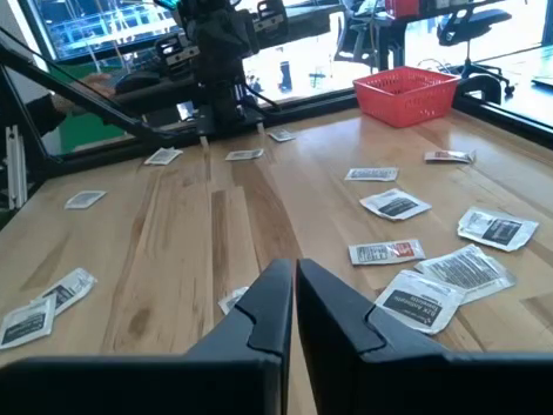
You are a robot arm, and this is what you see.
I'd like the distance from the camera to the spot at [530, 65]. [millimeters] I'd say 3538 millimeters.
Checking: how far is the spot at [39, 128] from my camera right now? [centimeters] Roughly 71.4 centimeters.
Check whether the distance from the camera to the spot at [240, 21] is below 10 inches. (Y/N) N
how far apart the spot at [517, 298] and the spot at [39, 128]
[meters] Around 0.797 meters.
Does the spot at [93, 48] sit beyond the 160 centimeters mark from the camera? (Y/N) Y
